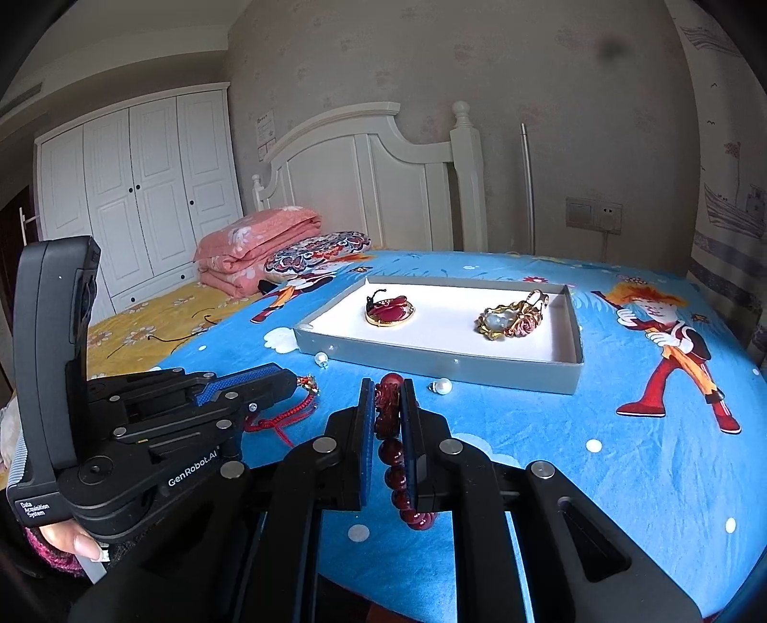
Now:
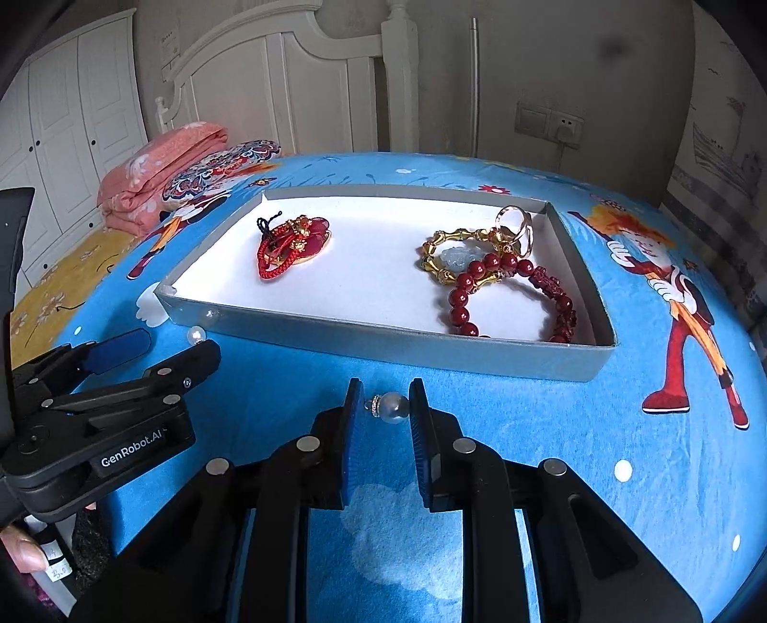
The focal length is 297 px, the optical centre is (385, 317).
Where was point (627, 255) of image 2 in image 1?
[632, 318]
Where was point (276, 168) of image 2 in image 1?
[371, 259]
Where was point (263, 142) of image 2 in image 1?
[355, 234]
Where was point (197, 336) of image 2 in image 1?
[322, 359]
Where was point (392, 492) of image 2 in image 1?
hidden
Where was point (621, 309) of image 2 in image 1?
[614, 354]
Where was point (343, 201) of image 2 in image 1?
[424, 289]
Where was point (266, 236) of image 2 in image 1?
[372, 307]
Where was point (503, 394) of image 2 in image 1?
[511, 397]
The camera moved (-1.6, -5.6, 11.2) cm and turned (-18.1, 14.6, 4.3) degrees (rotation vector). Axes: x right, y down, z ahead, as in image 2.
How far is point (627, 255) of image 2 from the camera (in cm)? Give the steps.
Same point in image 1: (632, 318)
Lens distortion: too large to triangulate
Depth: about 23.0 cm
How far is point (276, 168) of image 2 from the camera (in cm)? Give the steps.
Same point in image 1: (371, 259)
Lens distortion: too large to triangulate
Depth: about 42.6 cm
